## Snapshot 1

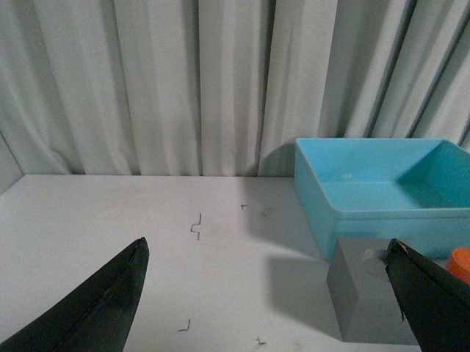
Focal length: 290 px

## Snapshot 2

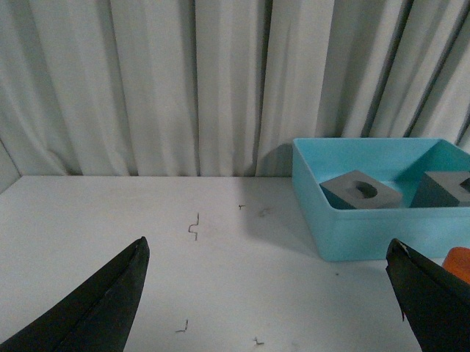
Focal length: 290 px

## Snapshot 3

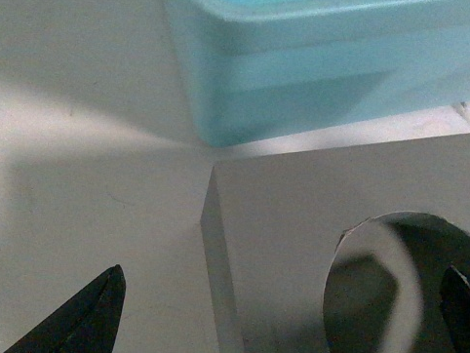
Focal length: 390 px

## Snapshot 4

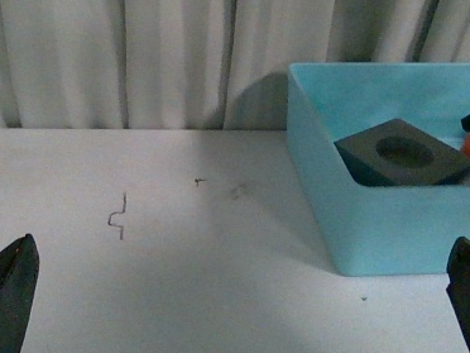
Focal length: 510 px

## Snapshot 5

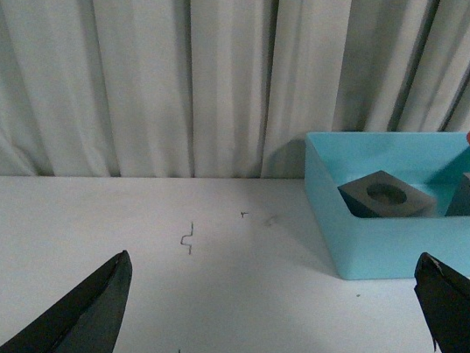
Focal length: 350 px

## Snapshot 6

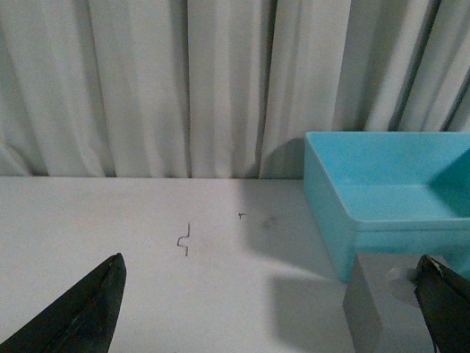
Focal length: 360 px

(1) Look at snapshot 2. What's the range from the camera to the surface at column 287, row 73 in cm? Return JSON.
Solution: {"value_cm": 49.6}
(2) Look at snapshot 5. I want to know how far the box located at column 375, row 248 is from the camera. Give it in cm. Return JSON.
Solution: {"value_cm": 39.9}
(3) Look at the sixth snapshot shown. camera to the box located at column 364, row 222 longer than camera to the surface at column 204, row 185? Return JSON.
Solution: {"value": false}
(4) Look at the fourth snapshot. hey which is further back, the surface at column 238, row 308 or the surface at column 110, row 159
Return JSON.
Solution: {"value": "surface at column 110, row 159"}
